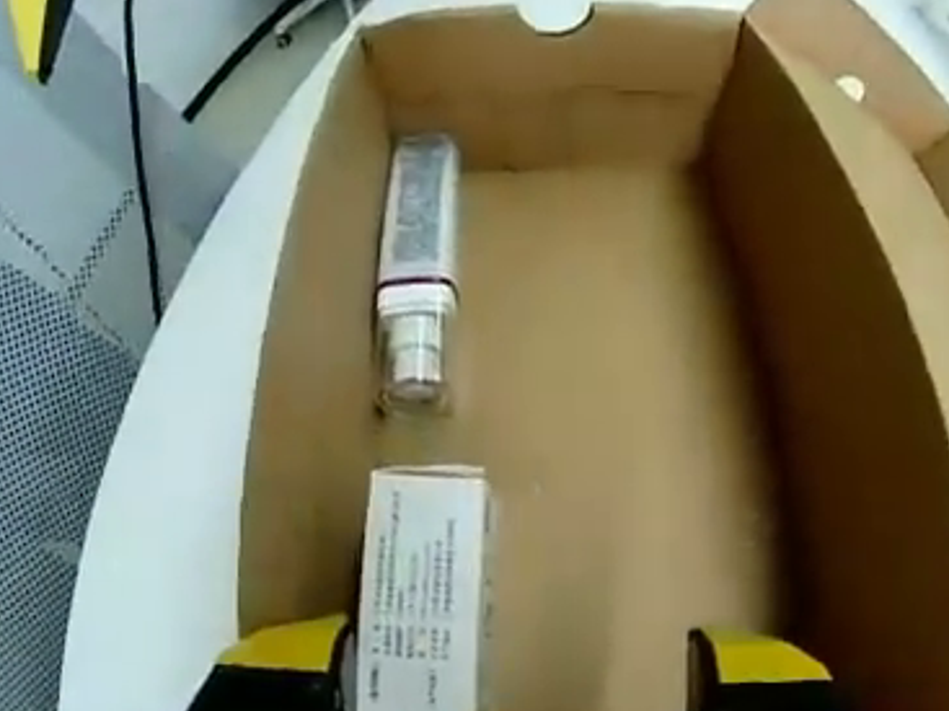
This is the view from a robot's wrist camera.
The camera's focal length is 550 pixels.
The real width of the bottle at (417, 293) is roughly 0.027 meters.
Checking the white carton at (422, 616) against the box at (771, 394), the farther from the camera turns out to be the box.
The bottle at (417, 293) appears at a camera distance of 0.185 meters.
